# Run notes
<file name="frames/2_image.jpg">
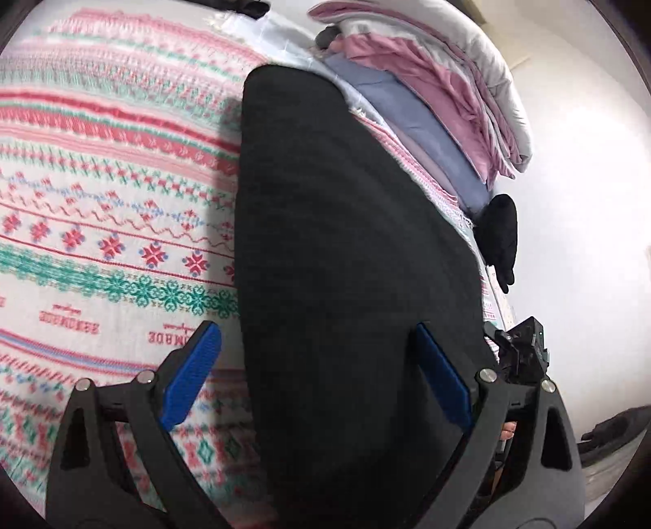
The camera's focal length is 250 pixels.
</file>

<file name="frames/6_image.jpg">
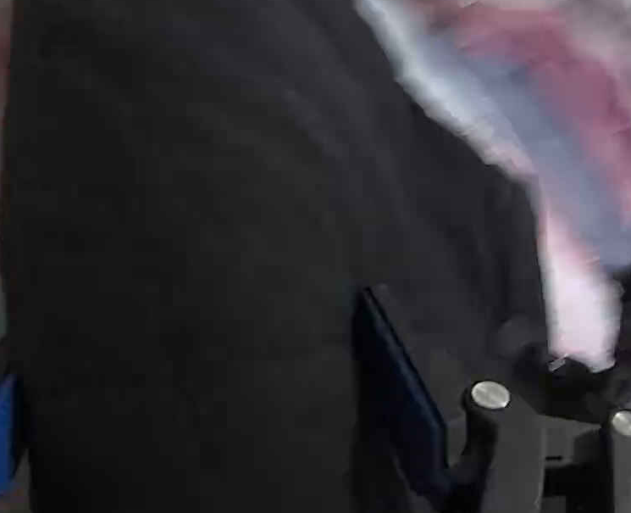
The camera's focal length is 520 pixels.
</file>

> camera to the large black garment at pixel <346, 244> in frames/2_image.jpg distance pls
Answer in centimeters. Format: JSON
{"result_cm": 12.5}
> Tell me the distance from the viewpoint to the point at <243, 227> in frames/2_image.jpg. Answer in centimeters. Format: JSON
{"result_cm": 12.7}
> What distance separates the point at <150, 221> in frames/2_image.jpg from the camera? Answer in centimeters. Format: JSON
{"result_cm": 13.3}
